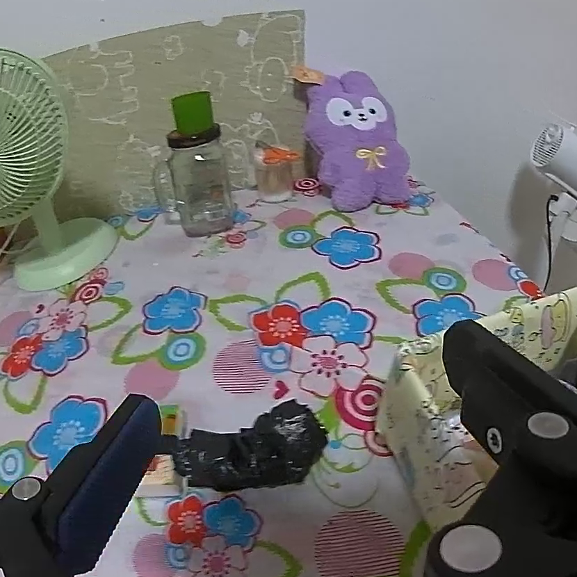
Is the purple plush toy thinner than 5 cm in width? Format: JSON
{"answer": false}
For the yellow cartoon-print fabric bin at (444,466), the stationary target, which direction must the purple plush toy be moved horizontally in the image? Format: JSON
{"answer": "right"}
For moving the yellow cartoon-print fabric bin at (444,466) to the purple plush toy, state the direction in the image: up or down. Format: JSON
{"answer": "up"}
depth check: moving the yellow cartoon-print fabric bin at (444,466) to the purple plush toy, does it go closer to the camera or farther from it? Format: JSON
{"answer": "farther"}
